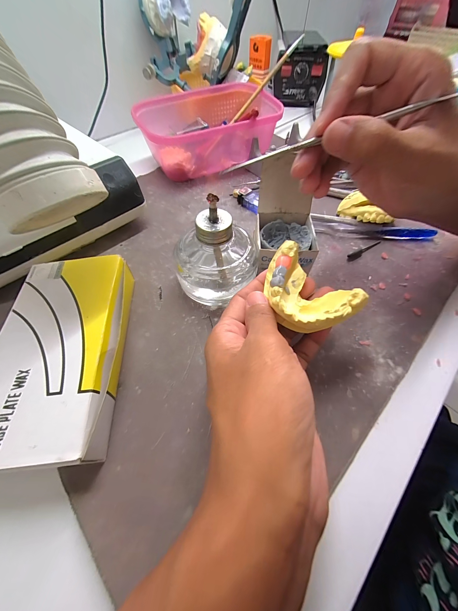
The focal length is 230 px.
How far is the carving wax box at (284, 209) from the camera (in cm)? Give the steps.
Endpoints: (294, 154), (305, 272)
Actual size ≈ 11.3 cm
Size in pixels = √((305 − 294)² + (272 − 154)²) = 119 px
Distance from the camera = focal length × actual size ÷ size in pixels = 230 × 11.3 ÷ 119 = 21.8 cm
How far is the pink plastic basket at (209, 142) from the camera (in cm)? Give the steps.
Endpoints: (144, 140), (284, 108)
Actual size ≈ 21.1 cm
Size in pixels = √((284 − 144)² + (140 − 108)²) = 144 px
Distance from the camera = focal length × actual size ÷ size in pixels = 230 × 21.1 ÷ 144 = 33.7 cm
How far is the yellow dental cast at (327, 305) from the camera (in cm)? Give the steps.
Endpoints: (274, 253), (357, 311)
Actual size ≈ 6.6 cm
Size in pixels = √((357 − 274)² + (311 − 253)²) = 101 px
Distance from the camera = focal length × actual size ÷ size in pixels = 230 × 6.6 ÷ 101 = 15.0 cm
